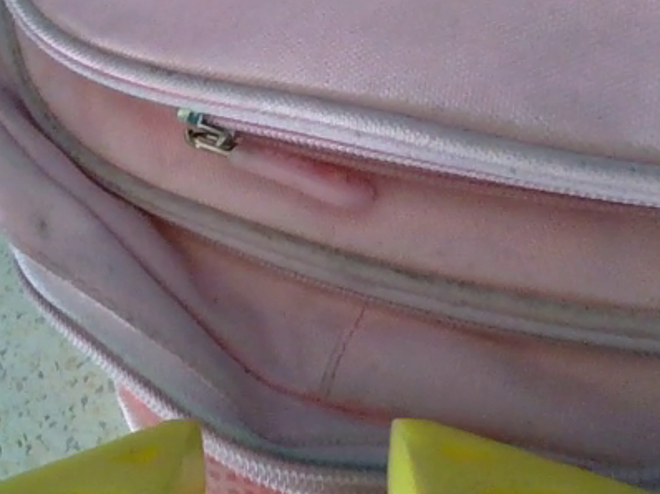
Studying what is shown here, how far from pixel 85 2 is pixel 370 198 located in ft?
0.26

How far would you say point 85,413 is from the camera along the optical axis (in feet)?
0.70

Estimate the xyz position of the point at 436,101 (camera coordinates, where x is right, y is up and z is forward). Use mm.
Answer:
(18, 24, 109)

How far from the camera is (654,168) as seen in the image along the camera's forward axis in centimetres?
10.0

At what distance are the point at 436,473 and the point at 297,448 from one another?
55 millimetres

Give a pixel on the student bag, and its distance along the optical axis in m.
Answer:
(417, 7), 0.112 m

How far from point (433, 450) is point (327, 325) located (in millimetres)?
64

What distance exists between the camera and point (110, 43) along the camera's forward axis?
0.14 m

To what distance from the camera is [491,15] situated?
0.11 metres

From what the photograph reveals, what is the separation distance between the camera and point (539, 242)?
4.88 inches

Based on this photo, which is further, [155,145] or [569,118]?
[155,145]

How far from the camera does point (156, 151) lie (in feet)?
0.51

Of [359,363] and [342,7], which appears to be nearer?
[342,7]

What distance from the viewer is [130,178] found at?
0.513 feet

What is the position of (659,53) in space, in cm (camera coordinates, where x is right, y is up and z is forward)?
(4.9, 2.9, 9.8)

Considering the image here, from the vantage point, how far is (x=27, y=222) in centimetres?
14.1

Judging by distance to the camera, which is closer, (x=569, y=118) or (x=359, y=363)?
(x=569, y=118)

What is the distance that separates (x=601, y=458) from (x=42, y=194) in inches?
5.05
